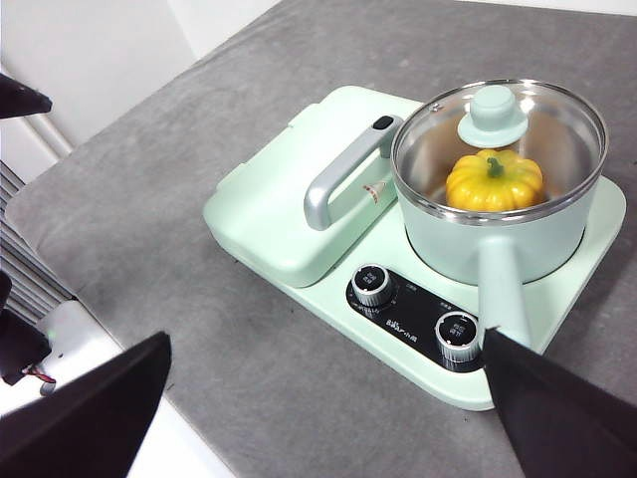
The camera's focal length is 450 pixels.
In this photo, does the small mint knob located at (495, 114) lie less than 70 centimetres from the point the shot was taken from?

yes

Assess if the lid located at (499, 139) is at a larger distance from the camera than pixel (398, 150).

no

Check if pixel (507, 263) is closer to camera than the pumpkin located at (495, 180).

yes

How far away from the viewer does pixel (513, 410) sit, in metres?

Its depth is about 0.105 metres.

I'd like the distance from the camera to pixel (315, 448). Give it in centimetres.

The camera is 38.0 centimetres from pixel (315, 448).

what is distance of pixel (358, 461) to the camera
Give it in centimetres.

The depth is 36.5 centimetres.

